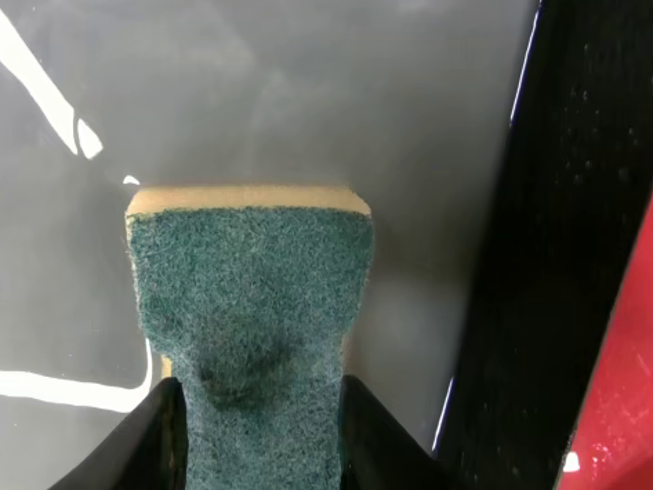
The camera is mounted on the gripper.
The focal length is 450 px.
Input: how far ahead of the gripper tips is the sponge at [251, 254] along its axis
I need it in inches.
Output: Roughly 0.6 in ahead of the tips.
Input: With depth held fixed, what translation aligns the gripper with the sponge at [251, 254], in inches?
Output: Shift it 0.1 in left and 1.1 in up.
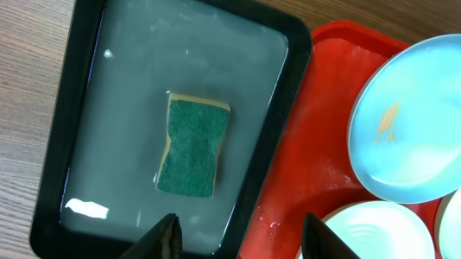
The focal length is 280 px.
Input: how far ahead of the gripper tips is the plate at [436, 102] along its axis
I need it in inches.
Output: Roughly 8.5 in ahead of the tips.
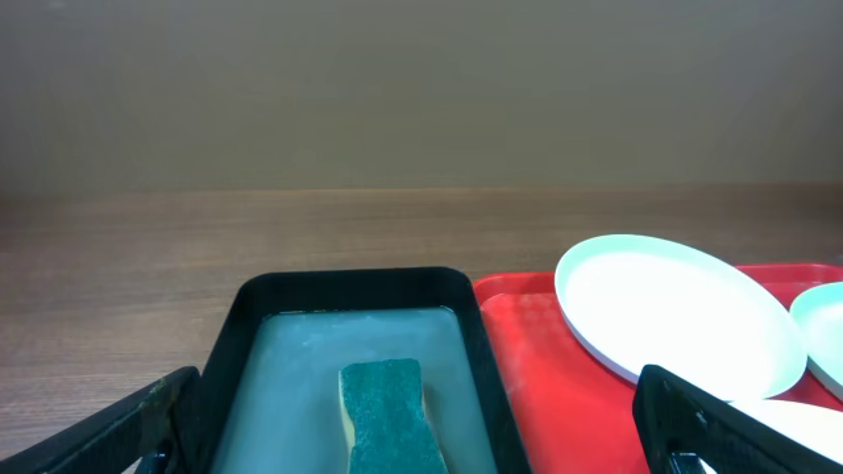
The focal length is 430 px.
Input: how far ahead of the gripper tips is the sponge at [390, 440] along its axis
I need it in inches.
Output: Roughly 3.6 in ahead of the tips.
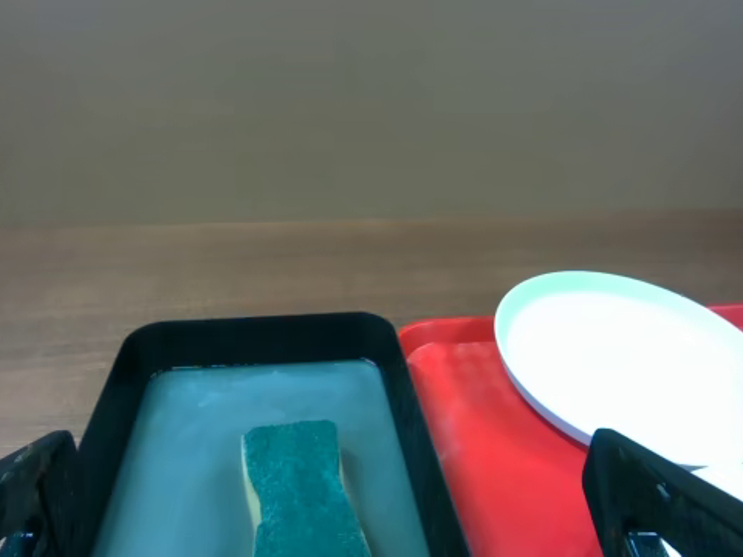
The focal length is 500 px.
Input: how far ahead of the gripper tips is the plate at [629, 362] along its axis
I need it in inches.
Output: Roughly 9.2 in ahead of the tips.
